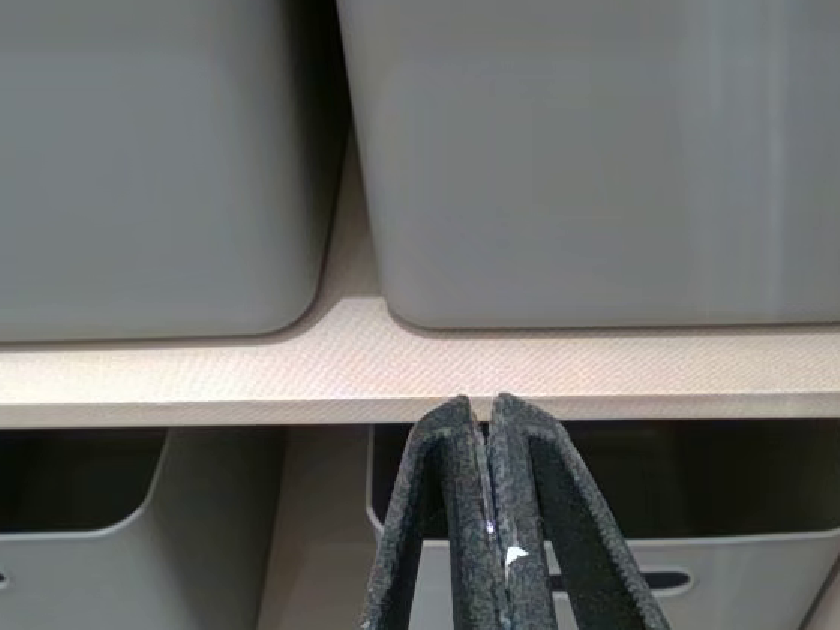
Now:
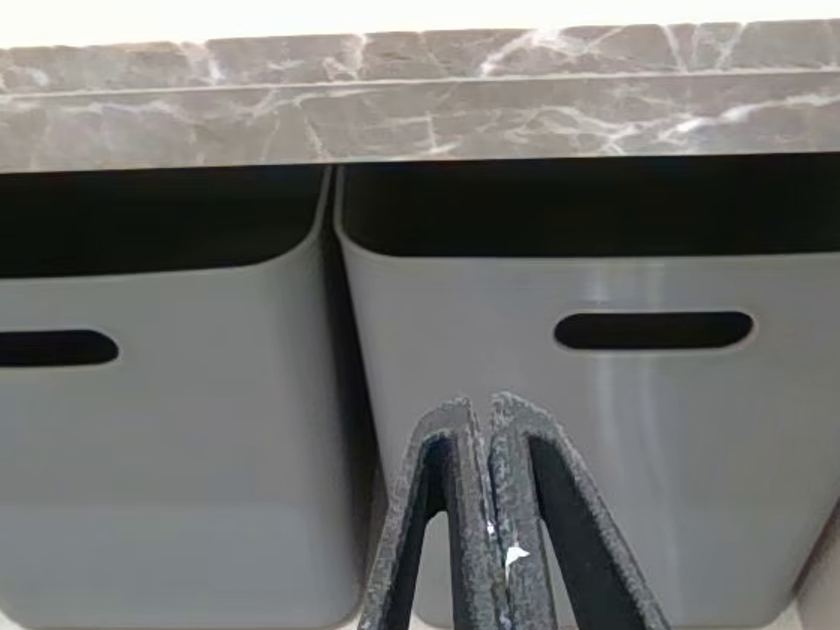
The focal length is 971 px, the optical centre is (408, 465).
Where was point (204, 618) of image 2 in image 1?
[96, 320]
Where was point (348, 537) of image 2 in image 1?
[294, 156]
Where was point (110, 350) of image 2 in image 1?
out of view
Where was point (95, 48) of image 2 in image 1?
out of view
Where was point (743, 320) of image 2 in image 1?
out of view
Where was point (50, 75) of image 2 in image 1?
out of view
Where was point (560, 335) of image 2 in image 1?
out of view
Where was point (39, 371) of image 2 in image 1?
out of view
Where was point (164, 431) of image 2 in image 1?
out of view
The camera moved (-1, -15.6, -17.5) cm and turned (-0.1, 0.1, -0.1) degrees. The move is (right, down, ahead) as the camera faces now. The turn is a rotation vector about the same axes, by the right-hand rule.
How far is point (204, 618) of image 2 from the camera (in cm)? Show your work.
Same point in image 1: (96, 320)
Lens distortion: small
Corrected for the turn = (96, 320) rotated by (0.1, -0.1, 0.1) degrees = (94, 318)
Shift in y = 318 − 618 = -300 px
Pixels from centre = 318 − 465 = -147 px
Depth = (focal length × move down − pixels from centre × move ahead) ÷ shift = (971 × (-15.6) − (-147) × (-17.5)) ÷ (-300) = (-15147.6 − 2572.5) ÷ (-300) = -17720.1 ÷ (-300) = 59.1 cm
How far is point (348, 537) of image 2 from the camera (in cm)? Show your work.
Same point in image 1: (294, 156)
Lens distortion: small
Corrected for the turn = (294, 156) rotated by (0.1, -0.1, 0.1) degrees = (293, 154)
Shift in y = 154 − 537 = -383 px
Pixels from centre = 154 − 465 = -311 px
Depth = (focal length × move down − pixels from centre × move ahead) ÷ shift = (971 × (-15.6) − (-311) × (-17.5)) ÷ (-383) = (-15147.6 − 5442.5) ÷ (-383) = -20590.1 ÷ (-383) = 53.8 cm
